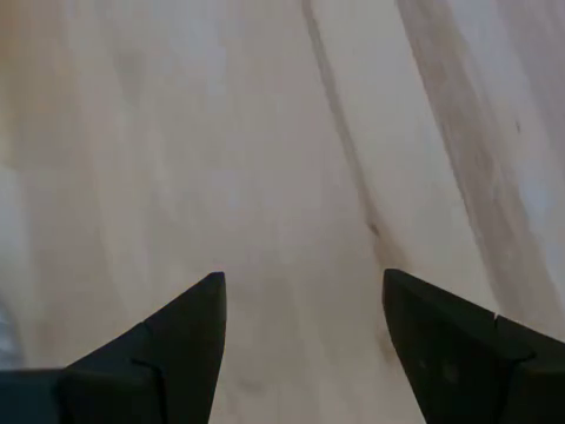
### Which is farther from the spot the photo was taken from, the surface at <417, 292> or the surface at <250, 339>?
The surface at <250, 339>.

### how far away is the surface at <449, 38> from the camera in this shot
194 millimetres.

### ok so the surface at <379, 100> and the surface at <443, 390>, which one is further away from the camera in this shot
The surface at <379, 100>.

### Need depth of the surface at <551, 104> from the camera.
185 millimetres.

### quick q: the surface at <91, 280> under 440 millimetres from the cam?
Yes.

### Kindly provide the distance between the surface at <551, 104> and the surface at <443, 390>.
167 millimetres.

